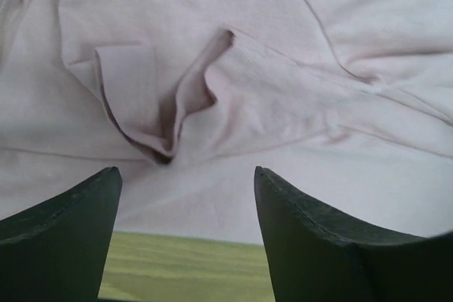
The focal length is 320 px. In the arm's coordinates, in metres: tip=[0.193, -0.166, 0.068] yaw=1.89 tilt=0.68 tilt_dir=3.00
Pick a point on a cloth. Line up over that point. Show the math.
Cloth: at (189, 65)
Spot straight below the gripper: (162, 145)
Gap right in the image ≈ 0.021 m
Gap up in the image ≈ 0.047 m
Image right, in the arm's axes = (cos(yaw), sin(yaw)) = (cos(1.89), sin(1.89)) = (-0.314, 0.949)
Image up, in the arm's axes = (-sin(yaw), cos(yaw)) = (-0.949, -0.314)
Move = gap right × image right + gap up × image up = 0.021 × (-0.314, 0.949) + 0.047 × (-0.949, -0.314) = (-0.051, 0.005) m
New position = tip + move = (0.193, -0.166) + (-0.051, 0.005) = (0.142, -0.161) m
Distance to move = √((-0.051)² + 0.005²) = 0.051 m
Lined up already (within 0.02 m)? 0.051 ≥ 0.02, so no
